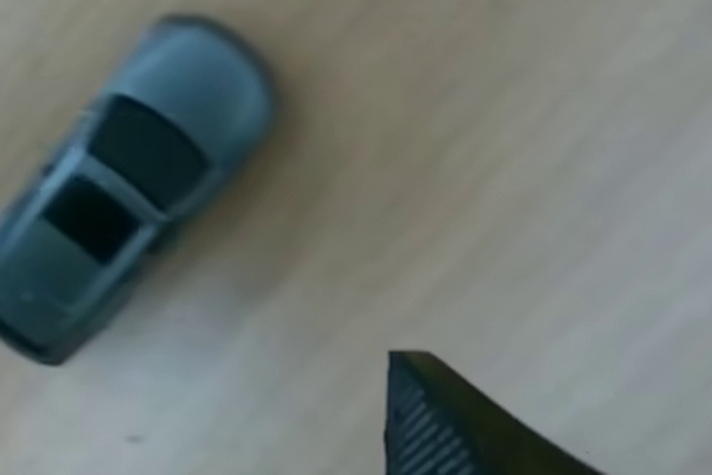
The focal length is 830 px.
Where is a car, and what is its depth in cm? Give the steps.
Pixel: (182, 116)
Edges: (5, 338), (242, 39)
Size in the image = √((242 − 5)² + (338 − 39)²) = 382 px
Real size ≈ 6.6 cm
Distance = focal length × real size / size in the image = 830 × 6.6 / 382 = 14.3 cm
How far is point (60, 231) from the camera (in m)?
0.138
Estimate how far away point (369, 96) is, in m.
0.150
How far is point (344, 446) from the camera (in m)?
0.159
